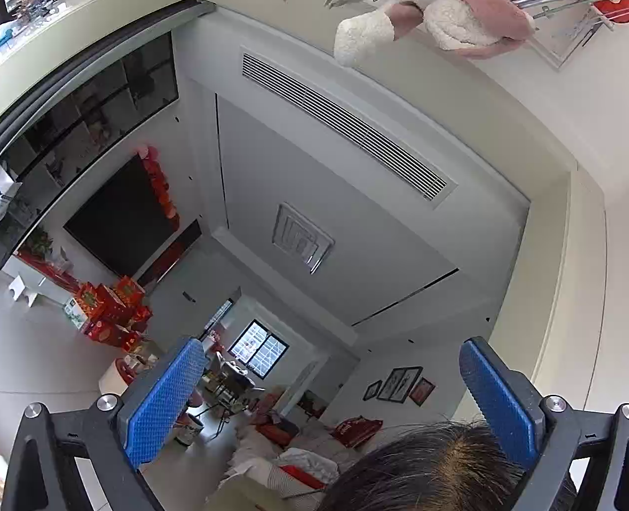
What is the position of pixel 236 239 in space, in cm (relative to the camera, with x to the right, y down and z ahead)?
(-118.8, -23.7, 456.1)

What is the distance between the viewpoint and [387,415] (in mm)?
2769

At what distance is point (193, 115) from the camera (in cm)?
267.1

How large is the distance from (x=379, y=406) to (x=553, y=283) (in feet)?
9.421

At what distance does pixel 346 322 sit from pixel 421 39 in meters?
3.807

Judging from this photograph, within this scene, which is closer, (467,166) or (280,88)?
(467,166)

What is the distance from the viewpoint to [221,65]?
169.3 centimetres

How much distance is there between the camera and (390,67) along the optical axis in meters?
1.093

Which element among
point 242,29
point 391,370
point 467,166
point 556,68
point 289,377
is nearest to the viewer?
point 556,68

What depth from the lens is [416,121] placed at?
123.2 centimetres

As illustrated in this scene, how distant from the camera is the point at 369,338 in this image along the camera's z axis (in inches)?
164.04

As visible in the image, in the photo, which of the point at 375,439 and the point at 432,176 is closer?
the point at 432,176

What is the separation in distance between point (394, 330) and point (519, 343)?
2868 millimetres

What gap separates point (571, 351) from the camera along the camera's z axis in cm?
52.4

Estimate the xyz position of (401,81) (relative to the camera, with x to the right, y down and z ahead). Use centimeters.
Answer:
(36.3, -74.1, 111.8)

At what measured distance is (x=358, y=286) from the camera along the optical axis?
320.8 cm

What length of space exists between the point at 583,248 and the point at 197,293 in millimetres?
4621

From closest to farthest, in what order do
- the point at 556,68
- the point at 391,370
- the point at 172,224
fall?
the point at 556,68
the point at 391,370
the point at 172,224

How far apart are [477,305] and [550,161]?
58.50 inches

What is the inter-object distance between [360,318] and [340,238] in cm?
149.4

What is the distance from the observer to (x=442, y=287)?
229.5 cm

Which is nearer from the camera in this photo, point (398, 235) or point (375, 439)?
point (398, 235)

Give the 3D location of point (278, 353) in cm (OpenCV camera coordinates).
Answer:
(-55.7, 147.9, 445.8)
